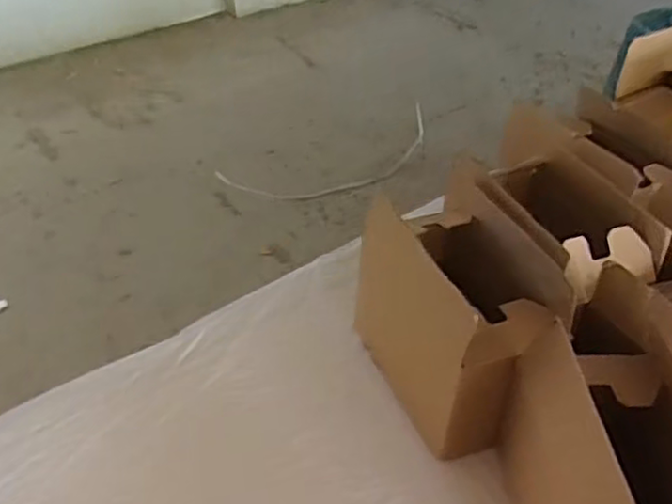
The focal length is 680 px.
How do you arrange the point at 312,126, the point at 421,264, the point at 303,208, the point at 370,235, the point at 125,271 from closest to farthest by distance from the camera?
1. the point at 421,264
2. the point at 370,235
3. the point at 125,271
4. the point at 303,208
5. the point at 312,126

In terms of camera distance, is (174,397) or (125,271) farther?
(125,271)

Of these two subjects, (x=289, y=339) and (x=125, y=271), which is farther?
(x=125, y=271)

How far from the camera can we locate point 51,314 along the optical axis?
6.538ft

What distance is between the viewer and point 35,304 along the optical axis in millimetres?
2018

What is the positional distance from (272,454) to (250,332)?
0.630 ft

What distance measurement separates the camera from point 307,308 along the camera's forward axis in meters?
0.934

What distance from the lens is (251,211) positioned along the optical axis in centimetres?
234.9

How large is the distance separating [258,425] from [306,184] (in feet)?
5.729

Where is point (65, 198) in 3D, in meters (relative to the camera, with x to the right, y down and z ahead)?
(-0.960, -0.188, 2.422)

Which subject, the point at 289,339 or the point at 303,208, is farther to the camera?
the point at 303,208

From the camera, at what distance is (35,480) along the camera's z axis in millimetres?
756

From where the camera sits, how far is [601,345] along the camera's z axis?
723mm

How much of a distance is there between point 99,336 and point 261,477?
4.426 feet

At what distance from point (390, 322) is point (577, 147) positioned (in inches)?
12.90

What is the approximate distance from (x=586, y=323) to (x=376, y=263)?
24.4cm

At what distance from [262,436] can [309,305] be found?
22.0cm

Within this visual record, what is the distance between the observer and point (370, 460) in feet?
2.480

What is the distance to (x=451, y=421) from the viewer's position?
0.712 metres

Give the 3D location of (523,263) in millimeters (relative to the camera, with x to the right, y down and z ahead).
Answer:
(203, 13, 737)

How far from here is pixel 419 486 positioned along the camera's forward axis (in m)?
0.730

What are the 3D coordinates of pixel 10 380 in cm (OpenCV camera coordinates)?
(-86.4, 34.1, 181.6)

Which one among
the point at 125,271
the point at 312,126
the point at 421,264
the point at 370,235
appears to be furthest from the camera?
the point at 312,126
